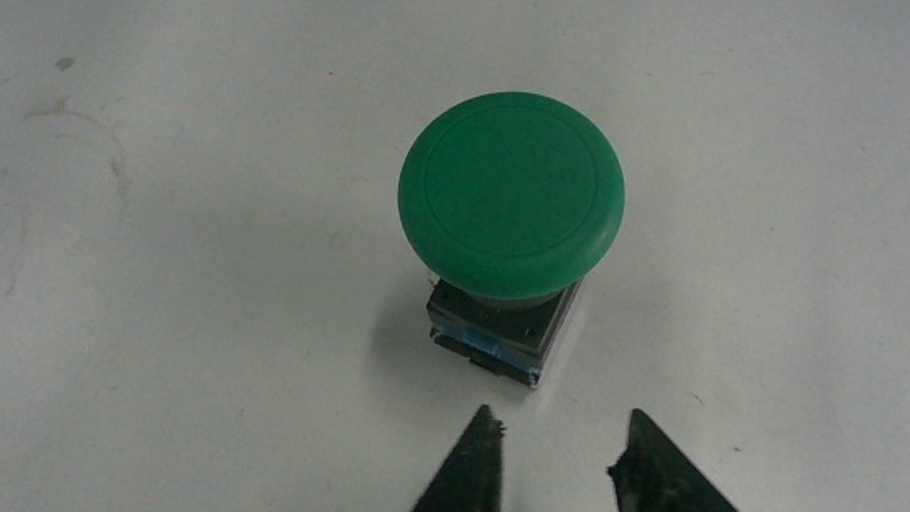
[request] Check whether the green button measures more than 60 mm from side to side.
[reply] no
